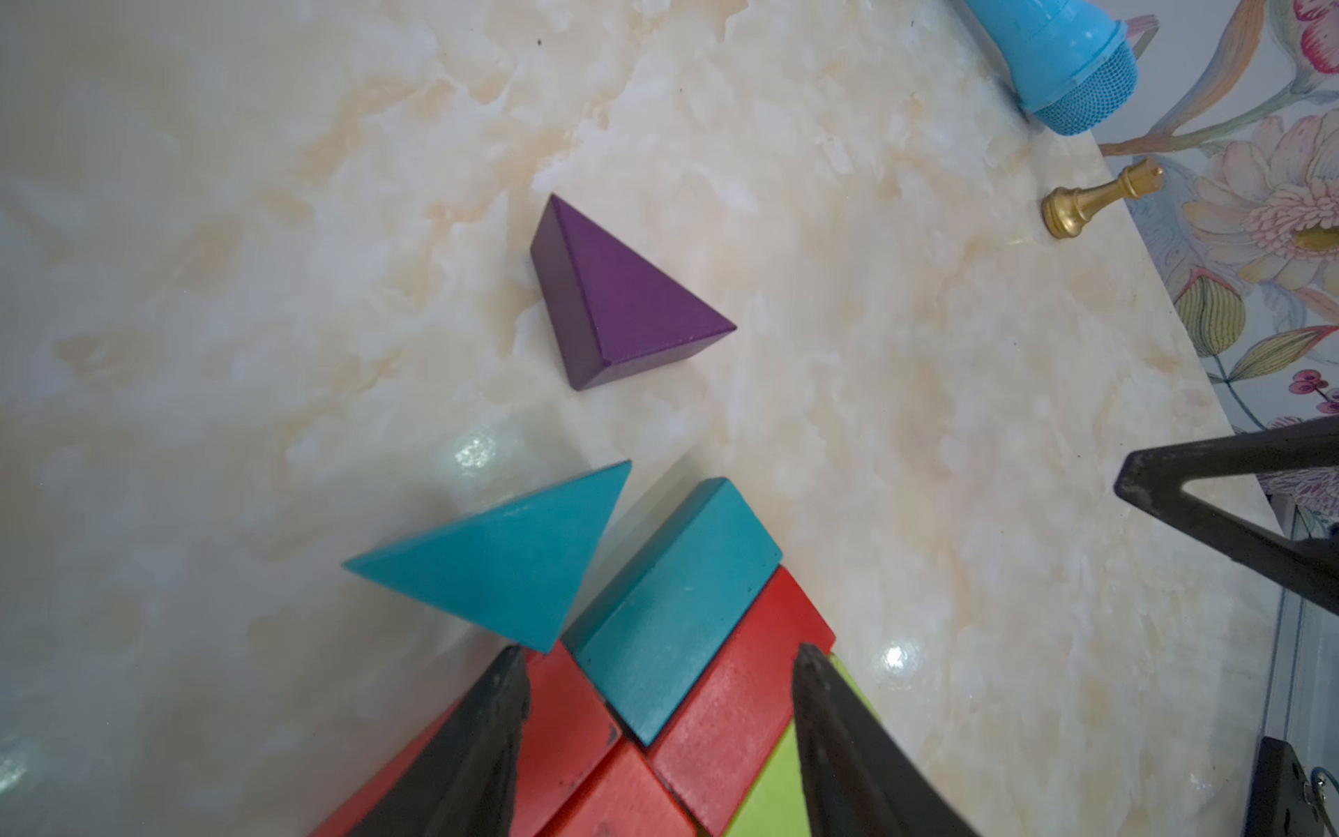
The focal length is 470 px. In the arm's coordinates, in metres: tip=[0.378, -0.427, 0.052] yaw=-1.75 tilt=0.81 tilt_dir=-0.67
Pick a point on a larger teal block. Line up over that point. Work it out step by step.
Larger teal block: at (644, 640)
Where the gripper would land: (622, 648)
Error right in the picture ≈ 0.006 m
Error up in the picture ≈ 0.001 m
Picture right, in the arm's axes = (cos(yaw), sin(yaw)) = (cos(-1.75), sin(-1.75)) = (-0.178, -0.984)
Picture up, in the arm's axes = (-sin(yaw), cos(yaw)) = (0.984, -0.178)
Move = error right × picture right + error up × picture up = 0.006 × (-0.178, -0.984) + 0.001 × (0.984, -0.178) = (0.000, -0.006) m
Goal = tip + move = (0.378, -0.427) + (0.000, -0.006) = (0.378, -0.433) m
Length of the move = √(0.000² + (-0.006)²) = 0.006 m
Lined up already (within 0.02 m)? 0.006 < 0.02, so yes
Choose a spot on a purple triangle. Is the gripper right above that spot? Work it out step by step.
Purple triangle: at (630, 321)
Where the gripper would land: (622, 648)
Error right in the picture ≈ -0.005 m
Error up in the picture ≈ 0.072 m
Picture right, in the arm's axes = (cos(yaw), sin(yaw)) = (cos(-1.75), sin(-1.75)) = (-0.178, -0.984)
Picture up, in the arm's axes = (-sin(yaw), cos(yaw)) = (0.984, -0.178)
Move = error right × picture right + error up × picture up = -0.005 × (-0.178, -0.984) + 0.072 × (0.984, -0.178) = (0.072, -0.008) m
Goal = tip + move = (0.378, -0.427) + (0.072, -0.008) = (0.450, -0.435) m
Length of the move = √(0.072² + (-0.008)²) = 0.072 m
Lined up (within 0.02 m)? 0.072 ≥ 0.02, so no
